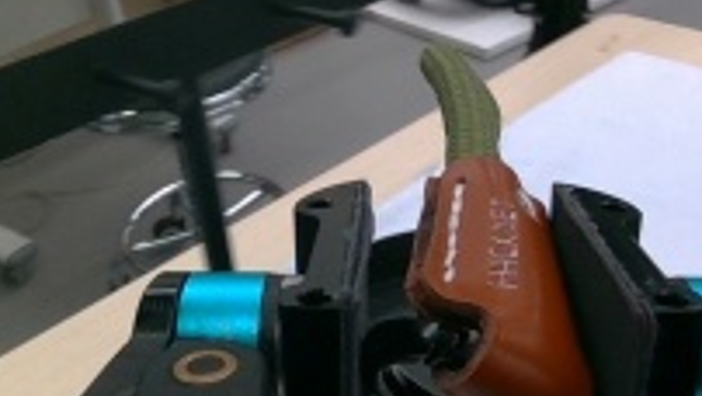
How far off is the point at 43,369 from the point at 397,1?
(A) 1.13 m
(B) 2.32 m
Answer: (B)
How far off is the point at 102,237 from the point at 502,363?
(A) 0.81 m
(B) 0.40 m
(C) 1.66 m
(D) 0.19 m
Answer: (C)
How far off is the point at 22,234 from the point at 641,192?
(A) 1.52 m
(B) 2.58 m
Answer: (A)
What's the distance to the point at 43,369 from the camera position?
(A) 0.15 m
(B) 0.24 m
(C) 0.41 m
Answer: (C)
does the point at 43,199 sit further than 3 m away from the lens
(A) No
(B) Yes
Answer: (A)
Please compare the point at 502,363 and the point at 102,237 and say which is nearer to the camera.
(A) the point at 502,363
(B) the point at 102,237
Answer: (A)
